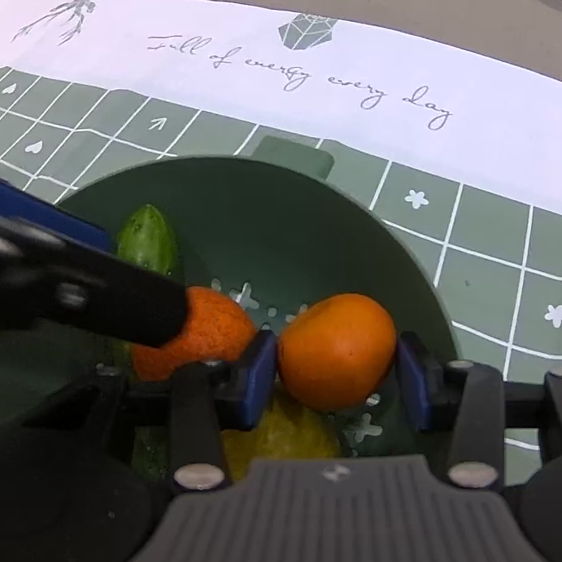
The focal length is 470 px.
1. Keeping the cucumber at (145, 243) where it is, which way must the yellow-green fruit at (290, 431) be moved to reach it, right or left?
left
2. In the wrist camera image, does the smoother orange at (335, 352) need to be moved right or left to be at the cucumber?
left
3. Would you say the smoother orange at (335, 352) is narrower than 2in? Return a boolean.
true
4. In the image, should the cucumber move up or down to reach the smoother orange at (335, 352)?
down
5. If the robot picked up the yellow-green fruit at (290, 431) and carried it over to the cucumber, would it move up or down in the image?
up
